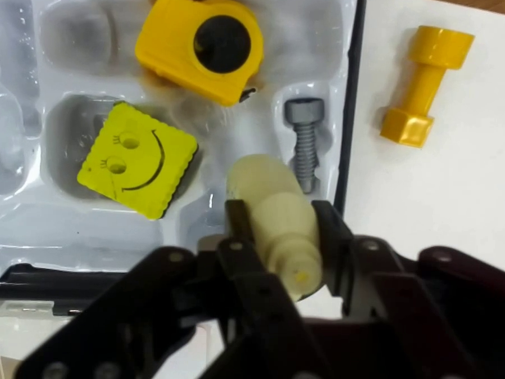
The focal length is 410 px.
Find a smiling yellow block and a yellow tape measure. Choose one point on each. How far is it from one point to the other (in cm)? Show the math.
Smiling yellow block: pixel (136, 162), depth ≈ 21.9 cm
Yellow tape measure: pixel (169, 38), depth ≈ 21.3 cm
Offset in the image plane ≈ 6.7 cm
Depth offset = 21.9 - 21.3 = 0.6 cm
Total distance = √(offset in the image plane² + depth offset²) = √(6.7² + 0.6²) = 6.7 cm
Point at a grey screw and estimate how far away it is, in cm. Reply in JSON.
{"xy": [305, 136], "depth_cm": 22.1}
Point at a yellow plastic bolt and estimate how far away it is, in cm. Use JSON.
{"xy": [426, 87], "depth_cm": 24.2}
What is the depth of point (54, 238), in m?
0.264
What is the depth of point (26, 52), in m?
0.223
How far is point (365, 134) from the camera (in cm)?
27.0
